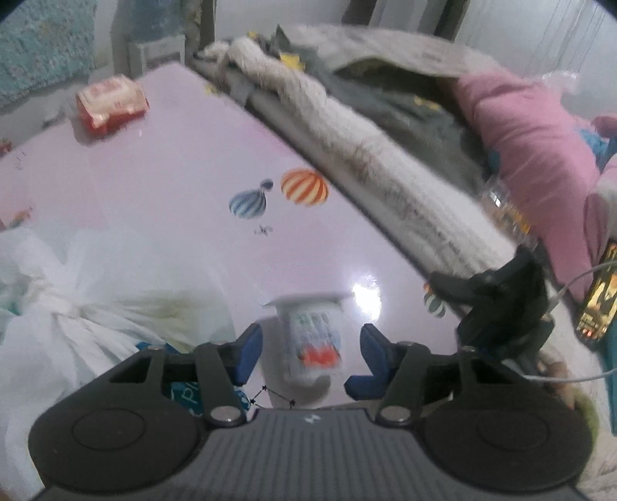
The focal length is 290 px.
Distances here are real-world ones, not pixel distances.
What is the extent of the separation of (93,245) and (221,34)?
179.8 centimetres

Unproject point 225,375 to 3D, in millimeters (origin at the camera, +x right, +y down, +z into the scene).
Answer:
(-25, 34, 78)

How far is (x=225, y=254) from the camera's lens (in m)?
0.271

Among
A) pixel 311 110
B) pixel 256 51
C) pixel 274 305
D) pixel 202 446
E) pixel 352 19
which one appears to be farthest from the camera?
pixel 352 19

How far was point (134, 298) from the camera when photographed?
0.446ft

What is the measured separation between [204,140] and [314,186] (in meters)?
0.171

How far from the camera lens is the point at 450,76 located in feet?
1.597

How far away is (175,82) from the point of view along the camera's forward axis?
1.437 ft

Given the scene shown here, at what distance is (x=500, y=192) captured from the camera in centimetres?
32.6

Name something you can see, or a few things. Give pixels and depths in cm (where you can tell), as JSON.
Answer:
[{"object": "pink table", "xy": [174, 174], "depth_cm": 31.4}, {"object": "yogurt cup", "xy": [312, 343]}, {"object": "red packet", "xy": [110, 100], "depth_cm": 32.1}, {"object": "white tied plastic bag", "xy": [69, 308], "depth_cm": 10.5}]

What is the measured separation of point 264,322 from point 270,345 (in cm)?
2.2

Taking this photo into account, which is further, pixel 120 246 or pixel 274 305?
pixel 274 305

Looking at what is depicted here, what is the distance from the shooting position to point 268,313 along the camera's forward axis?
0.811ft

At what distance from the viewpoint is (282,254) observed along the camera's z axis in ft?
0.923

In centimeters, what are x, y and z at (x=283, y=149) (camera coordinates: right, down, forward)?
(-3.7, -15.3, 36.6)

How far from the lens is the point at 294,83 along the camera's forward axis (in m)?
0.358

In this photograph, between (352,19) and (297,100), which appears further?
(352,19)

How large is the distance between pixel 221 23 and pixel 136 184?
5.312 ft
